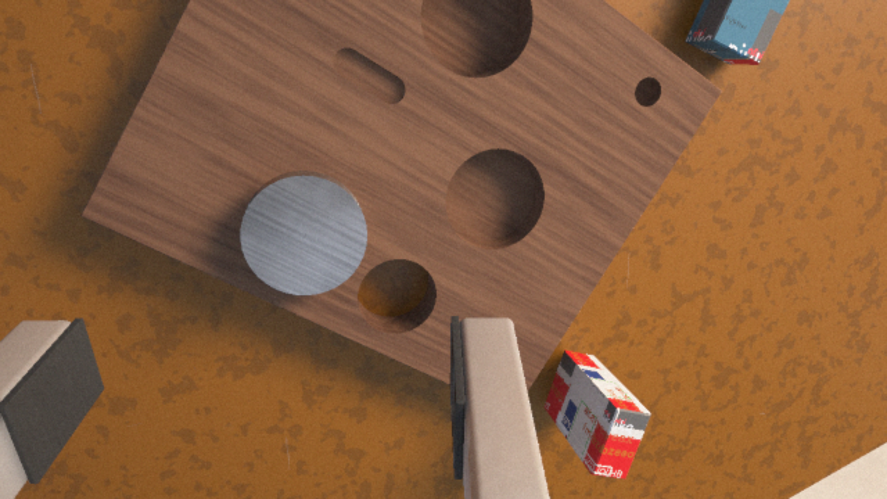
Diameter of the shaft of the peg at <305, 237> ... 0.050 m
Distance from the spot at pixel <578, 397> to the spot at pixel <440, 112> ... 0.153 m
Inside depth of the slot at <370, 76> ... 0.003 m
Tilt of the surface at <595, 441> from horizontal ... 89°
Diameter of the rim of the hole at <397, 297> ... 0.036 m
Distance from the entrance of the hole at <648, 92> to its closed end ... 0.008 m
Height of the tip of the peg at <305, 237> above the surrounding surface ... 0.012 m
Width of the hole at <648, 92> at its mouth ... 0.013 m
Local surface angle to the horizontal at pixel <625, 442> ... 0°
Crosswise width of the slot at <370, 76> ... 0.012 m
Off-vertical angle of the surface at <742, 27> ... 90°
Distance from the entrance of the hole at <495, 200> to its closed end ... 0.014 m
